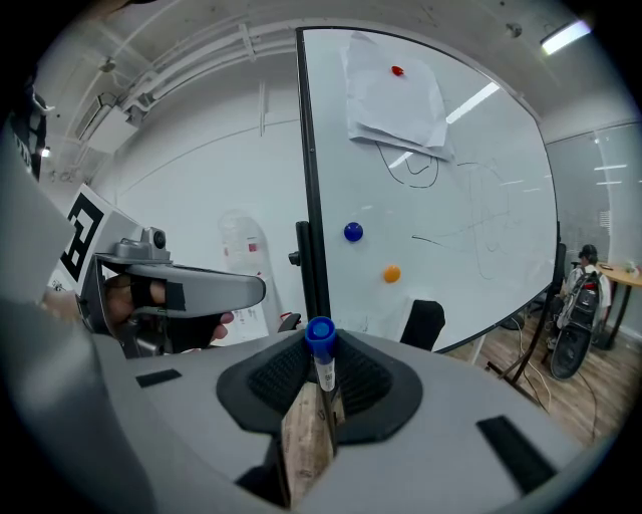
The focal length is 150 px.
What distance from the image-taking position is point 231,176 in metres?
1.142

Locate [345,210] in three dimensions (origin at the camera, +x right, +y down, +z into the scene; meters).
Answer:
(0.036, -0.071, 0.229)

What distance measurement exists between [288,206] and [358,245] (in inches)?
42.08

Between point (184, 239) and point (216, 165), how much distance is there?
0.794 metres

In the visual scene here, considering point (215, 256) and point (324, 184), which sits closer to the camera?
point (324, 184)

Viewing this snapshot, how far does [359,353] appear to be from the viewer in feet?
0.241

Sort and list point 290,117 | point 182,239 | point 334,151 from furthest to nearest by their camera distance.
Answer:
1. point 182,239
2. point 290,117
3. point 334,151

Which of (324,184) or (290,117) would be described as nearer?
(324,184)

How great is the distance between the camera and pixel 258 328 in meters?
1.006

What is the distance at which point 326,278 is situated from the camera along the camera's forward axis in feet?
0.801

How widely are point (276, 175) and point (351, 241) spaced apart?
3.920ft

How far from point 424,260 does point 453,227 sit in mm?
94

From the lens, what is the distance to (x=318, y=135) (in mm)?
209

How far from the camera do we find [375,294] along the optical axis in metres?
0.250

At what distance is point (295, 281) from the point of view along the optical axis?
49.81 inches

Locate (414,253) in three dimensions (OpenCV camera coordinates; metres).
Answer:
(0.162, -0.004, 0.241)

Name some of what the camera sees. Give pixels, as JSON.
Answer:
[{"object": "whiteboard", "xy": [471, 202]}]

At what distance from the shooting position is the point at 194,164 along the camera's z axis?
1.124m
